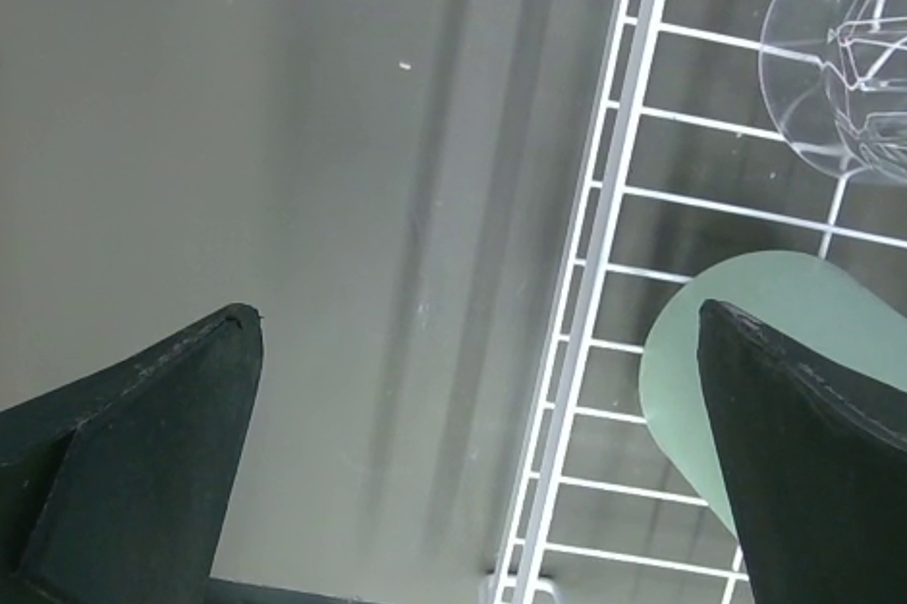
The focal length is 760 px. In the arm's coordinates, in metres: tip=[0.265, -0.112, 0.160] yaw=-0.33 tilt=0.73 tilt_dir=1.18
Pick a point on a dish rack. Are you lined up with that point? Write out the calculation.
Dish rack: pixel (801, 211)
Going straight down, the gripper lands at: (458, 218)
Gap right in the image: about 0.136 m
Gap up in the image: about 0.001 m
Image right, in the arm's axes = (cos(yaw), sin(yaw)) = (cos(-0.33), sin(-0.33)) = (0.946, -0.324)
Image up, in the arm's axes = (-sin(yaw), cos(yaw)) = (0.324, 0.946)
Move = gap right * image right + gap up * image up = 0.136 * (0.946, -0.324) + 0.001 * (0.324, 0.946) = (0.129, -0.043) m
Goal = tip + move = (0.265, -0.112) + (0.129, -0.043) = (0.394, -0.155) m
Distance to move = sqrt(0.129^2 + (-0.043)^2) = 0.136 m
Lined up (within 0.02 m)? 0.136 >= 0.02, so no
